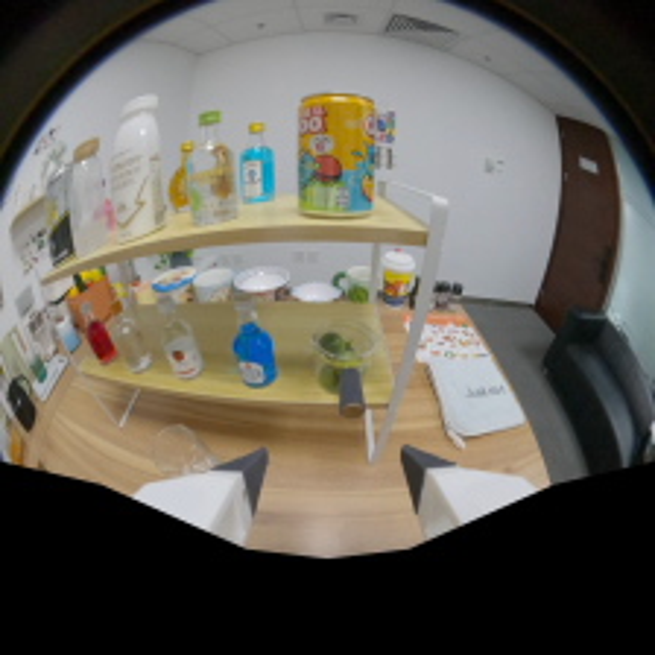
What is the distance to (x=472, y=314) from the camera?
206.8 cm

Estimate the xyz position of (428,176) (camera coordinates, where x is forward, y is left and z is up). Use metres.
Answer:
(1.603, -0.777, 1.178)

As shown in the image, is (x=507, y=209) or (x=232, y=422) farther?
(x=507, y=209)

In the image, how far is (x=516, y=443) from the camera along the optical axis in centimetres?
34.0

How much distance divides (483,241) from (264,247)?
192.2 cm

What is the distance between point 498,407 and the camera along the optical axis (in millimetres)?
390

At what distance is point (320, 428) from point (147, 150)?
1.430ft

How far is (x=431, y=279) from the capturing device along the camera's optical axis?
0.16 metres

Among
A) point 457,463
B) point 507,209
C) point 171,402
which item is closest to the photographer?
point 457,463

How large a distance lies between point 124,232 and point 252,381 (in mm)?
197

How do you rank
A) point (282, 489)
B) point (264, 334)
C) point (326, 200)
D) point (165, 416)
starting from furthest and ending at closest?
1. point (165, 416)
2. point (282, 489)
3. point (264, 334)
4. point (326, 200)

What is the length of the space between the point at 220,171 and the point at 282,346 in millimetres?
219

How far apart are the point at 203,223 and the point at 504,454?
20.84 inches

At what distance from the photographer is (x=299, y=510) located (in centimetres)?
28.2

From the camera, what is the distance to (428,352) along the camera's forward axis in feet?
1.81

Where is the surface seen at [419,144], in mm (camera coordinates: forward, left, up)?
(1449, -692, 1393)

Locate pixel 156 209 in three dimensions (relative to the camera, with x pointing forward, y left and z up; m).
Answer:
(0.168, 0.151, 0.106)

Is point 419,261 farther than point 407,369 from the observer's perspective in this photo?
Yes

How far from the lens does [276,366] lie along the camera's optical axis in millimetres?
288

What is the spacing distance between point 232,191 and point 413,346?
0.619 ft

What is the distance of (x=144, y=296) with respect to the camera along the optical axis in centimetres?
61.6

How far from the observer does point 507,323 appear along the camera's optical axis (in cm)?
195.9
